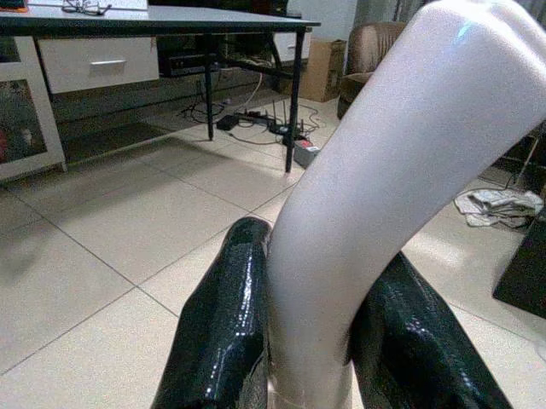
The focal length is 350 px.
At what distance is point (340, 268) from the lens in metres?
0.062

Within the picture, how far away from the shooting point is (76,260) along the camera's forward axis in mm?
1010

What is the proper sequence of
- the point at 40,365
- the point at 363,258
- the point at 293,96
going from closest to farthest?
1. the point at 363,258
2. the point at 40,365
3. the point at 293,96

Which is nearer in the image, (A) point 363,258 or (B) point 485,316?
(A) point 363,258

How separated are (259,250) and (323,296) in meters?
0.015

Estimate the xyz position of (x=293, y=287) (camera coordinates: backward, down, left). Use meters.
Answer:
(-0.067, 0.017, -0.004)

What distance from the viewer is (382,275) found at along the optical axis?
0.063m

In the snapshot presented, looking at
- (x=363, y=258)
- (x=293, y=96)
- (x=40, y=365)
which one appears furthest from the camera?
(x=293, y=96)

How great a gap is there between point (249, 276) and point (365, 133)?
0.106 ft

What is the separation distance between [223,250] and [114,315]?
92.1cm

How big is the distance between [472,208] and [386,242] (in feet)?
4.856

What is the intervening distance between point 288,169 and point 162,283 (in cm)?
77.5

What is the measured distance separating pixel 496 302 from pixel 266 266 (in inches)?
43.62

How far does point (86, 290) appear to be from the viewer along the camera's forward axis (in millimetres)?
920

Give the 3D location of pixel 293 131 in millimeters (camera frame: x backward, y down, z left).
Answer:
(-1459, -287, -90)

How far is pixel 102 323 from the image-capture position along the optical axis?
0.842 metres

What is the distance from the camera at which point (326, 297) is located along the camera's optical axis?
0.065 meters

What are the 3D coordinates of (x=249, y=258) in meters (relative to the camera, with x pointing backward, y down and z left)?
(-0.066, 0.011, 0.004)

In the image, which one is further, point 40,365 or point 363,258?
point 40,365

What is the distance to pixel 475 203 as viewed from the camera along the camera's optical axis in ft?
4.432

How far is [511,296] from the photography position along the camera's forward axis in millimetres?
939

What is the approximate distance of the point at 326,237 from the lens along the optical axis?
0.062m

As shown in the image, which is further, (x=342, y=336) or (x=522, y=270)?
(x=522, y=270)
